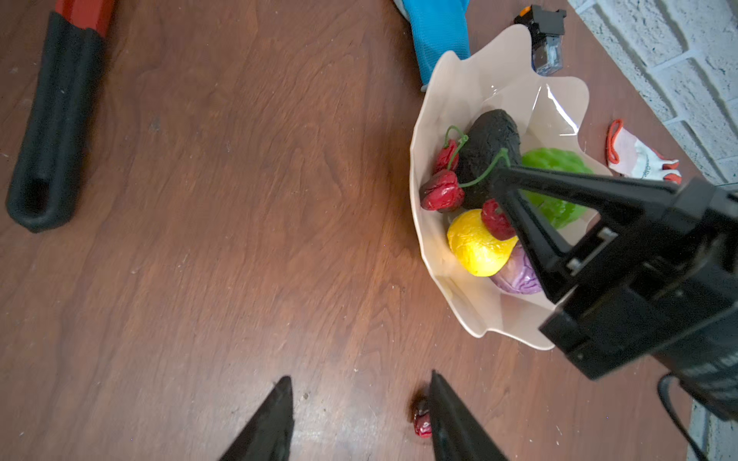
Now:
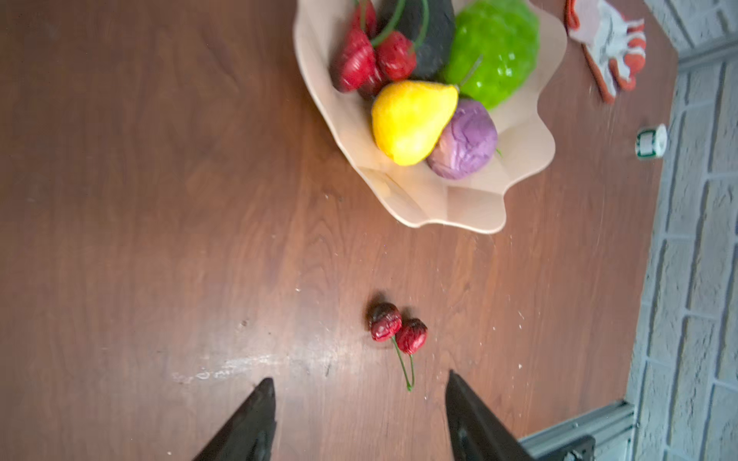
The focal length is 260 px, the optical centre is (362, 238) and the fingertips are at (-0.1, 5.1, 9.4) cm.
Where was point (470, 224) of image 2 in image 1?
[524, 338]
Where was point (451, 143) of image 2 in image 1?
[520, 266]
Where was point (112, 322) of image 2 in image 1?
[204, 378]
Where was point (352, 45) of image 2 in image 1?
[441, 180]
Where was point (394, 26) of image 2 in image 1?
[481, 179]
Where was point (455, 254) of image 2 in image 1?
[498, 355]
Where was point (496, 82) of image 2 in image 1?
[555, 217]
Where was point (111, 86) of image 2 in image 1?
[255, 186]
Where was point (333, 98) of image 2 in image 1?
[420, 213]
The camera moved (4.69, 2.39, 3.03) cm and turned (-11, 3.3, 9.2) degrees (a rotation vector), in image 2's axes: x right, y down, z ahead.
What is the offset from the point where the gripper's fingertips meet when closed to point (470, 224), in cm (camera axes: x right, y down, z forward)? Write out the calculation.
Match in image 1: (524, 338)
Lens distortion: small
With the camera's turn undone = (524, 338) rotated by (11, -3.3, -9.2) degrees = (507, 258)
Disparity in x = 507 − 470 = 37 px
Pixels from centre = 507 − 362 = 145 px
Depth = (focal length × move right − pixels from centre × move ahead) / disparity = (260 × 4.69 − 145 × 3.03) / 37 = (1219.4 − 439.35) / 37 = 780.05 / 37 = 21.1 cm
Right of the camera = (x − centre x) × depth / focal length = (470 − 362) × 21.1 / 260 = 8.8 cm
Down from the camera = (y − centre y) × depth / focal length = (224 − 238) × 21.1 / 260 = -1.1 cm
From the fingertips = (right, down, depth) − fingertips = (8.8, -1.1, 21.1) − (-0.1, 5.1, 9.4) = (8.9, -6.2, 11.7) cm
Would closing now pinch that exact spot? no
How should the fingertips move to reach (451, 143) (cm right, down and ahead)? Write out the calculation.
Match in image 1: (520, 266)
Lens distortion: small, but non-square pixels can throw off triangulation
Estimated depth ≈ 19.8 cm
Right of the camera ≈ 6.8 cm
Down from the camera ≈ -6.8 cm
From the fingertips = (right, down, depth) − fingertips = (6.8, -6.8, 19.8) − (-0.1, 5.1, 9.4) = (6.9, -11.9, 10.4) cm
Would closing now pinch that exact spot? no
